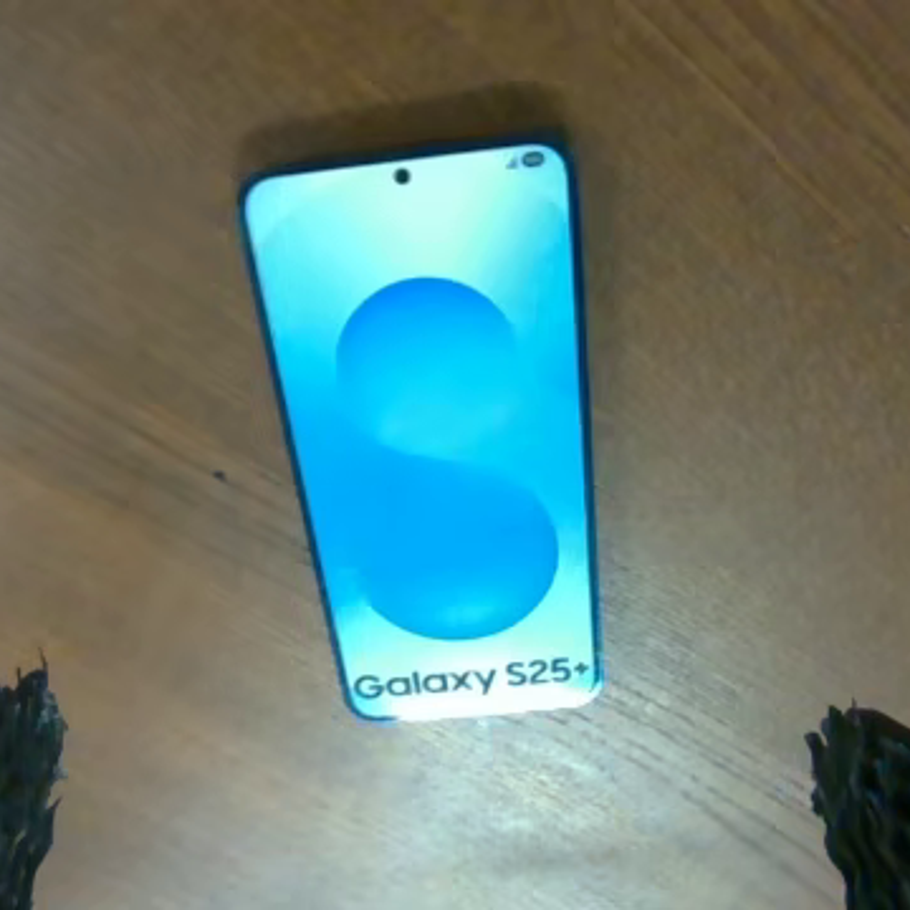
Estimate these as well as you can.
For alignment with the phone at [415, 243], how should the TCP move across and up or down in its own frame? It's 0.008 m left and 0.033 m up in the gripper's frame.
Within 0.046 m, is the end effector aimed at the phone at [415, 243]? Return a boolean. true
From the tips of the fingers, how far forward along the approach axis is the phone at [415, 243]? That'd be 0.119 m.
